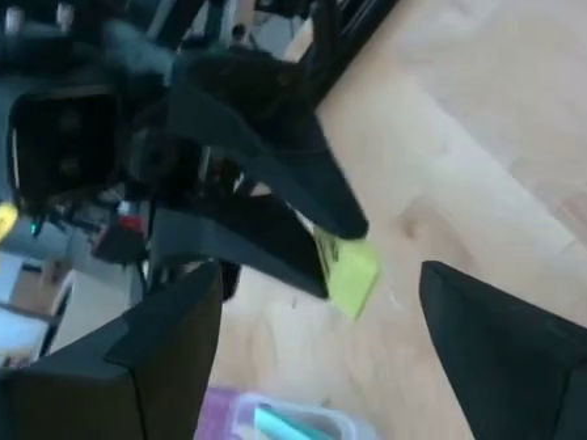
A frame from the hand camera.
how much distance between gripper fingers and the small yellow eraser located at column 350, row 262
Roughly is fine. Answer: 2 cm.
